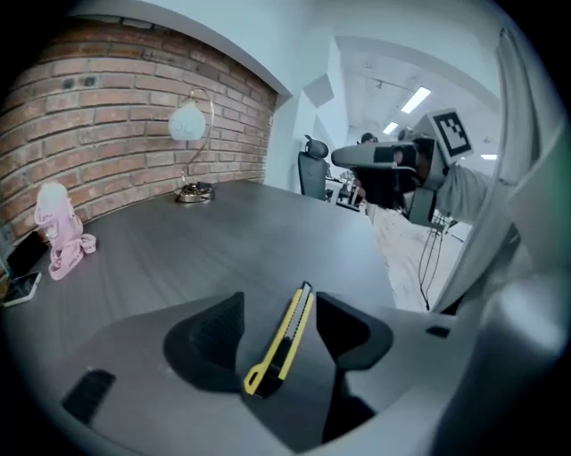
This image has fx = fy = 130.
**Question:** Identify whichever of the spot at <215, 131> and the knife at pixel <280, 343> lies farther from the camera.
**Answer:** spot at <215, 131>

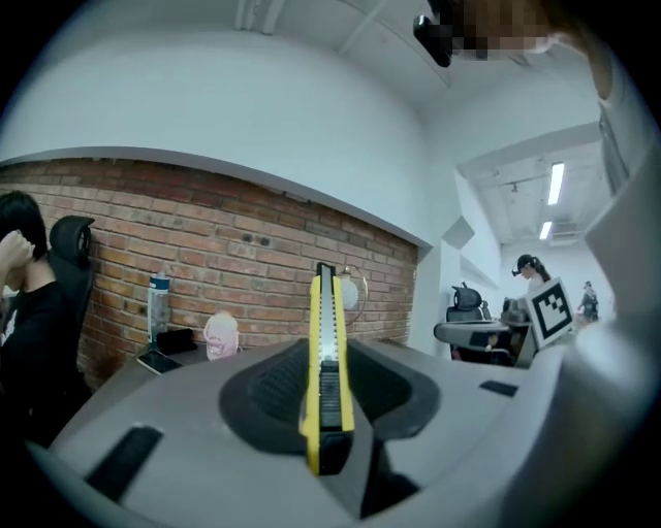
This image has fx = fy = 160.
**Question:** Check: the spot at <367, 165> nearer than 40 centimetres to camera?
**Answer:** no

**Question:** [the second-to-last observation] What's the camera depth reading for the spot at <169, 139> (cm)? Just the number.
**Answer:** 37.6

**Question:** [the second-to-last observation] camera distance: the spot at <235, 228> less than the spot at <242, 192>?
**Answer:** yes

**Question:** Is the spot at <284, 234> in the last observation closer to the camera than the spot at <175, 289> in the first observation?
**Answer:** no

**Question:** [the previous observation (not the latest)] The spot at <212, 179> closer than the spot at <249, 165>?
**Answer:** yes

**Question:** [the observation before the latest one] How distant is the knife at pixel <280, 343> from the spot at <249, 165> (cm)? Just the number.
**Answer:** 97.5

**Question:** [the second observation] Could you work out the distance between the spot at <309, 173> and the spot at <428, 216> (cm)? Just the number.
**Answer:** 91.8

